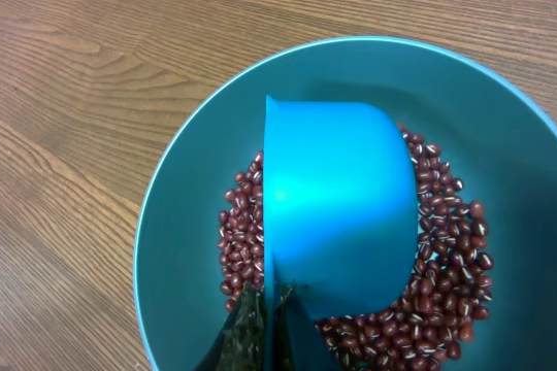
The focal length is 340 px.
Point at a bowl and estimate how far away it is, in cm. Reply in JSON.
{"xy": [509, 150], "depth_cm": 12.5}
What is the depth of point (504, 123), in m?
0.121
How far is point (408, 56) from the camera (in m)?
0.129
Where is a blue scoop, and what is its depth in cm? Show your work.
Pixel: (338, 187)
Edge pixels: (265, 233), (415, 233)
Span in the image = 415 - 265 = 150 px
Actual span ≈ 4.5 cm
Depth = focal length * actual span / span in the image = 340 * 4.5 / 150 = 10.2 cm
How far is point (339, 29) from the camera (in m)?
0.268
